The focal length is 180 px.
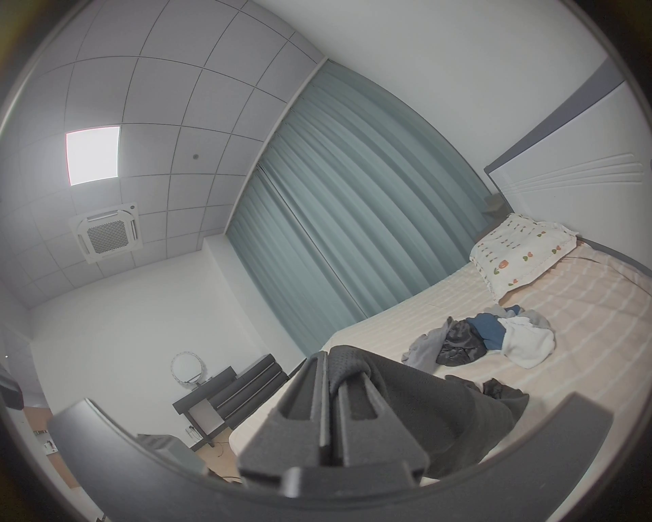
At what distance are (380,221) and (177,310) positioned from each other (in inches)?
129.33

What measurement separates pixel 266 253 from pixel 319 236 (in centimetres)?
106.2

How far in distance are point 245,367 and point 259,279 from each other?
151.8 cm

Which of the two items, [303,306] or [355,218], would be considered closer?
[355,218]

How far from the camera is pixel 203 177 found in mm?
1884

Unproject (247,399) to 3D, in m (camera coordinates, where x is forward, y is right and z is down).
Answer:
(2.020, -1.124, 1.989)

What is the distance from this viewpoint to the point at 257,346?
2.768 metres

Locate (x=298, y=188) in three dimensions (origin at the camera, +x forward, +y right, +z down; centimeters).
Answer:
(202.0, -32.2, -88.1)

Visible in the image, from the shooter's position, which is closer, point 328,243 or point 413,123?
point 413,123

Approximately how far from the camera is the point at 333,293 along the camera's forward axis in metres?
2.145

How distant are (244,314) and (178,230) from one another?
5.749ft

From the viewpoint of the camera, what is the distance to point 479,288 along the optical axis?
2.334 ft

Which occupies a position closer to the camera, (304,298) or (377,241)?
(377,241)

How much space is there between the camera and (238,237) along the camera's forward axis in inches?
118.42

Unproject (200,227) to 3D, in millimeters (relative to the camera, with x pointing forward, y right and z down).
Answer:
(2616, -2158, -587)

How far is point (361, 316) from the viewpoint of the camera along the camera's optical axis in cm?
201.0

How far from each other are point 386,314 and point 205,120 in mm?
2577

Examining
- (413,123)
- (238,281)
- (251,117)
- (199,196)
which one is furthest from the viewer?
(238,281)

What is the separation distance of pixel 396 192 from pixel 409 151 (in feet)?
1.272

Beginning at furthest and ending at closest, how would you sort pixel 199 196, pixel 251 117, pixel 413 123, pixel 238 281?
pixel 238 281 > pixel 199 196 > pixel 251 117 > pixel 413 123

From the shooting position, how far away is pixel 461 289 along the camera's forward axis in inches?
33.33

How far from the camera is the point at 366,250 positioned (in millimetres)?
1775

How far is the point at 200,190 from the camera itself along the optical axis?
6.626ft
